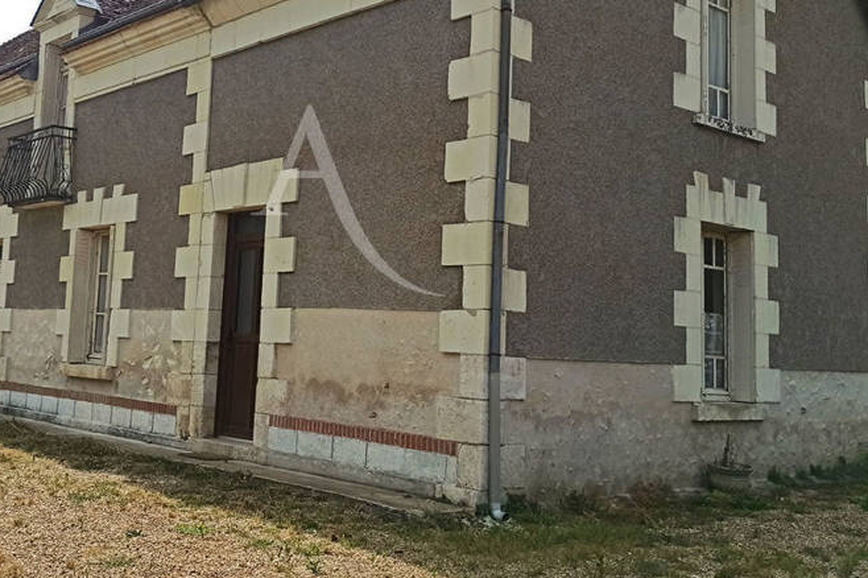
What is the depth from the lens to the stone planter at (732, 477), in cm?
842.2
